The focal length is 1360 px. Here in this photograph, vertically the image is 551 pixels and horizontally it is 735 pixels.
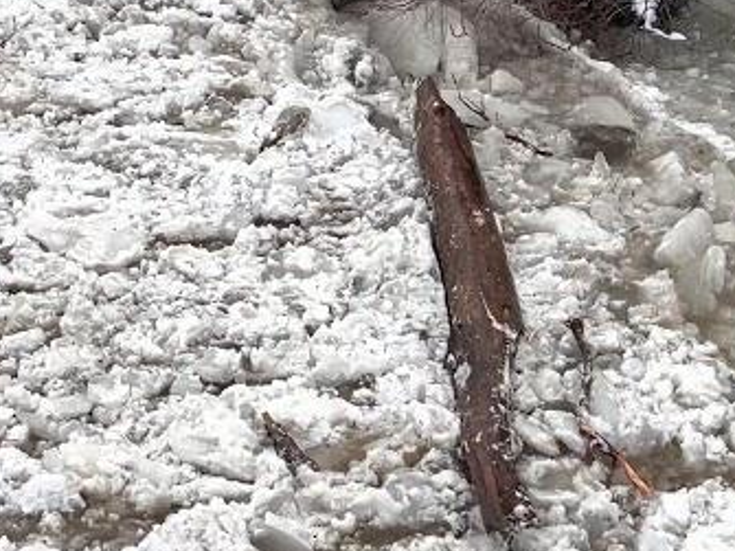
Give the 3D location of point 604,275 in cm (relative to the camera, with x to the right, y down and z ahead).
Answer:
(74, 0, 422)

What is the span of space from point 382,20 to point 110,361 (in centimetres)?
218

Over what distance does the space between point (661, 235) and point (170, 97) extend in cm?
192

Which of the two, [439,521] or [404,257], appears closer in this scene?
[439,521]

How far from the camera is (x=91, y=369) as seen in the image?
387 centimetres

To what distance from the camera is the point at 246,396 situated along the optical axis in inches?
148

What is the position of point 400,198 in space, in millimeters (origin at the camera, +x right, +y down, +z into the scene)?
(111, -258, 4586)

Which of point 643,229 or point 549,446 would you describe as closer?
point 549,446

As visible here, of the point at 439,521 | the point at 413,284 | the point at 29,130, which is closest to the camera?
the point at 439,521

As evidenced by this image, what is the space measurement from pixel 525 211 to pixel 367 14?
4.80 feet

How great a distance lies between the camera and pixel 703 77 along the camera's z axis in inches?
215

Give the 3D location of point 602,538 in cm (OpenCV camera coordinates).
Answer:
(57, 64, 332)

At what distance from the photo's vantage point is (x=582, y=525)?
131 inches

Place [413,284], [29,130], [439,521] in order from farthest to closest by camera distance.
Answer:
[29,130] → [413,284] → [439,521]

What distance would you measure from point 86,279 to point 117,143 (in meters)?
0.84

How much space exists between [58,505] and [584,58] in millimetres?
3040

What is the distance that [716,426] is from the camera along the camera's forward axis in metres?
3.61

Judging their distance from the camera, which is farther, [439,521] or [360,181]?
[360,181]

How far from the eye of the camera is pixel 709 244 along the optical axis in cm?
432

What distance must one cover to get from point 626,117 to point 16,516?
2693 millimetres

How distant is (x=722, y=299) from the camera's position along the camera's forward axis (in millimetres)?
4120

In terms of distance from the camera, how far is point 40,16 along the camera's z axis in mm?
5541

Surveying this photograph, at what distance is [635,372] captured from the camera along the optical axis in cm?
382
